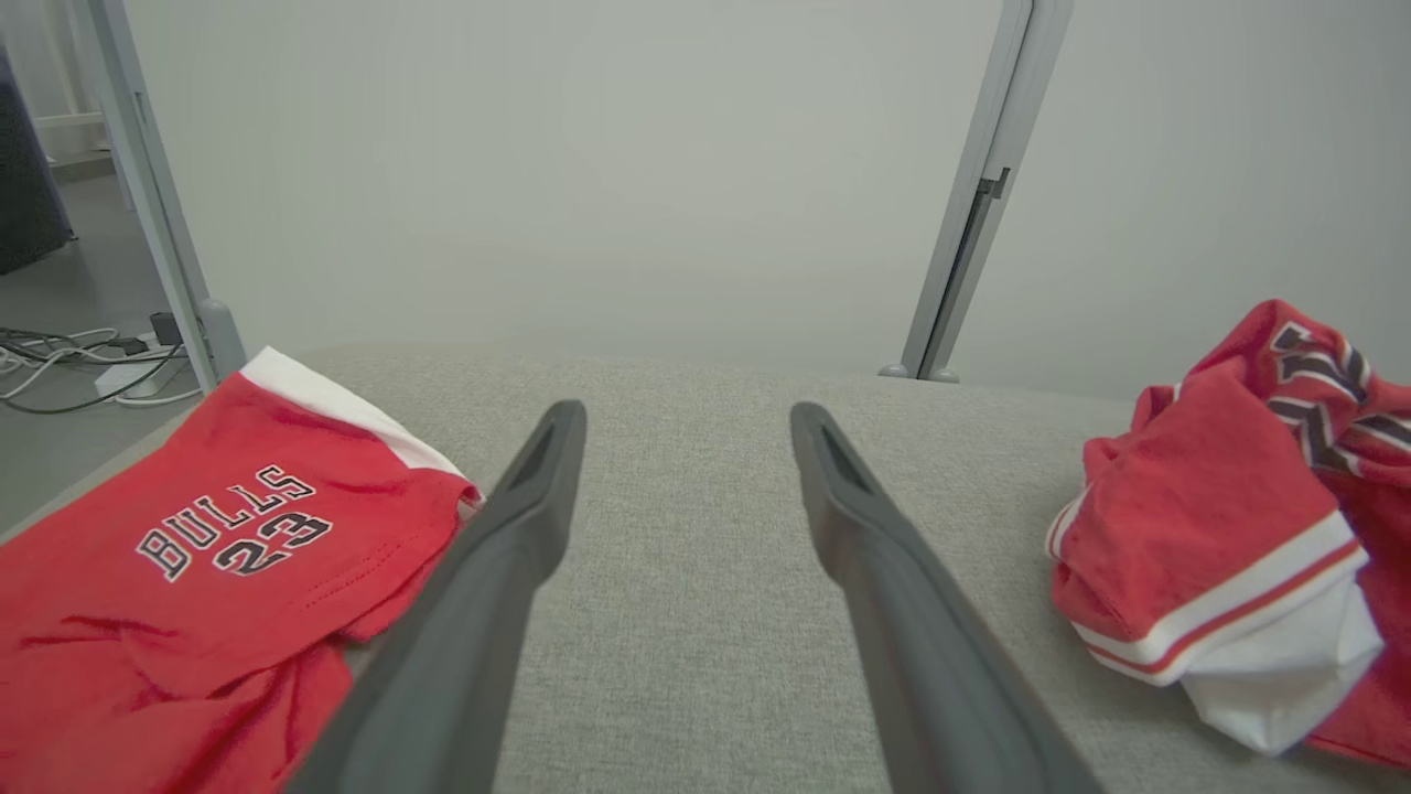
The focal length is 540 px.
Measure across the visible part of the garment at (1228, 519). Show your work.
Physical size ≈ 14.7 cm
Edge pixels: (1228, 336), (1228, 733)
Apparent size = 733 - 336 = 397 px
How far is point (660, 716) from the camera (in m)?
0.185
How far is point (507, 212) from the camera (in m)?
0.676
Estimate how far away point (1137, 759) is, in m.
0.181
